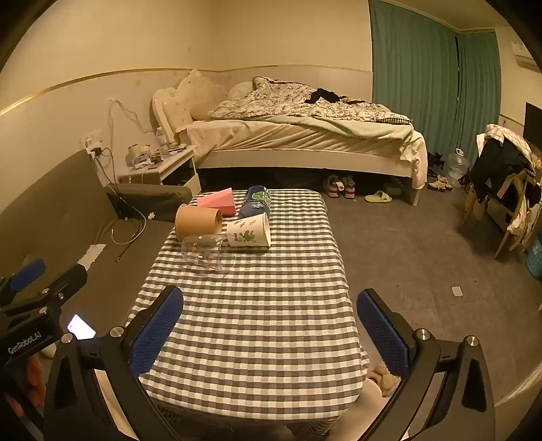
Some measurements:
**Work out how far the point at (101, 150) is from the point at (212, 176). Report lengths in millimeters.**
1069 millimeters

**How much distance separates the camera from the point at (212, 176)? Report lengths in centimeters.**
179.9 centimeters

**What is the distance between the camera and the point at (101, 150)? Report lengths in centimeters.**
81.5 centimeters

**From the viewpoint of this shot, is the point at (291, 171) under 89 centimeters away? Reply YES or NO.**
NO

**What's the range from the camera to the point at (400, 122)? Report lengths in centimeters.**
115.7 centimeters

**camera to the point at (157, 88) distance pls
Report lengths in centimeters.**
125.0 centimeters

